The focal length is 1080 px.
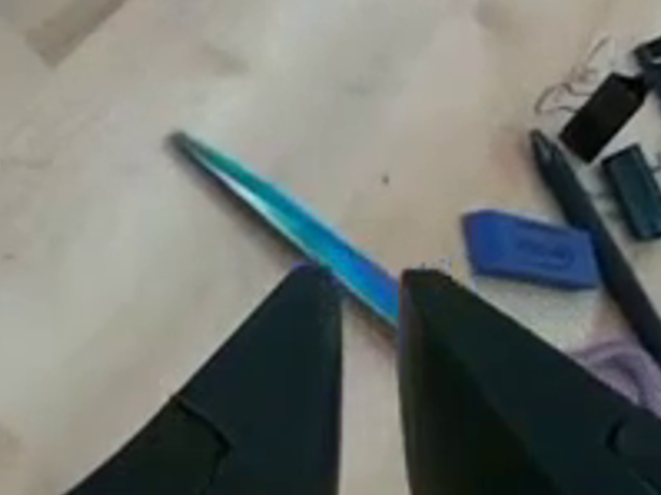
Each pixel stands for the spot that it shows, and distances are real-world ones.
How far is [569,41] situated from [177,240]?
0.675ft

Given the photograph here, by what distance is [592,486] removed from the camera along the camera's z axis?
0.220 ft

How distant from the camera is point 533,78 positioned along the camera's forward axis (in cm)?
39.2

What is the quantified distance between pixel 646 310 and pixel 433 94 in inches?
4.02

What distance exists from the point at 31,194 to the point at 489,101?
176 mm

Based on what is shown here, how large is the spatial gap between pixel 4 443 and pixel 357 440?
9.5 cm

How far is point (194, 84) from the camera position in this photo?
0.984 feet

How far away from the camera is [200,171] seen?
29.0 centimetres

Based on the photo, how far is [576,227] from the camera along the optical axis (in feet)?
1.22

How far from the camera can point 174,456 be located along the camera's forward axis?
6.8cm

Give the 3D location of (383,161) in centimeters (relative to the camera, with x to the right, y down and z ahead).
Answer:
(1.6, -2.7, 33.2)

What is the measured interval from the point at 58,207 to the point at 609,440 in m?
0.21

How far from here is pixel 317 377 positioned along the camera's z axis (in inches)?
3.20

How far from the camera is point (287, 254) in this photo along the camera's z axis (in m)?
0.30

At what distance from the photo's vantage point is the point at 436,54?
36.6 cm

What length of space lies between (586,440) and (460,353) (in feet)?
0.05

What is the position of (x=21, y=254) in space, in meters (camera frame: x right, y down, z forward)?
(-0.073, 0.001, 0.251)

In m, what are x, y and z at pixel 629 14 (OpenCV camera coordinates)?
(0.124, -0.097, 0.447)
